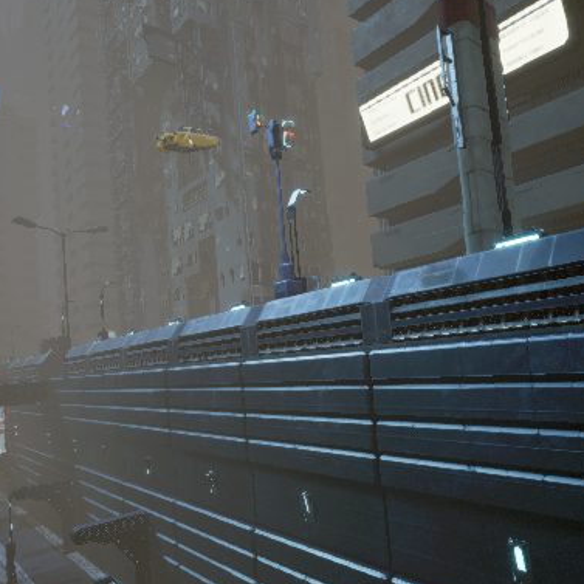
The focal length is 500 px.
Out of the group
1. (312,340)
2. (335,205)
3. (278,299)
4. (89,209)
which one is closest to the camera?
(312,340)

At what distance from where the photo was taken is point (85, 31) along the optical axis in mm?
77299

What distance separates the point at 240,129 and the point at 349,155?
38.0 metres

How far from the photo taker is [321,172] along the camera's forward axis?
172 ft

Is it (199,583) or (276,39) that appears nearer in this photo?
(199,583)

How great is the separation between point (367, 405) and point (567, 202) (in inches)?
534

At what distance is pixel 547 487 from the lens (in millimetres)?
10099

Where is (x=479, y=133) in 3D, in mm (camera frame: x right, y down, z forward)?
(5204, -4378, 14689)

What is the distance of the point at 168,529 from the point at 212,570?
12.8ft

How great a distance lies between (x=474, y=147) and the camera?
14710mm

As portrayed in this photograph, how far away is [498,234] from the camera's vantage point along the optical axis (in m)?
14.5

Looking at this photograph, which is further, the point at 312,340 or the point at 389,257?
the point at 389,257

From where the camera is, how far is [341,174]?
7839cm

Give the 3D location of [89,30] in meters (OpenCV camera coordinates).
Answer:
(-31.41, -39.91, 77.03)

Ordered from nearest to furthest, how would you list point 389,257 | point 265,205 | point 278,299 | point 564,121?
point 278,299
point 564,121
point 389,257
point 265,205

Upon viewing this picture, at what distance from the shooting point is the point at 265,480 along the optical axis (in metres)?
17.1

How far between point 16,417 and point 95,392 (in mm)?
22316

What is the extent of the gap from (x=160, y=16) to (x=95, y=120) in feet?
98.8

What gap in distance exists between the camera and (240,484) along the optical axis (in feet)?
59.7

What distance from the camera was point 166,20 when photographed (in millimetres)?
49906

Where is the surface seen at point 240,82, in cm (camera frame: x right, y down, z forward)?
(-469, -1829, 4492)

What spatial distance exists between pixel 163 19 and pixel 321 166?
2104cm

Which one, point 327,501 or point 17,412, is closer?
point 327,501
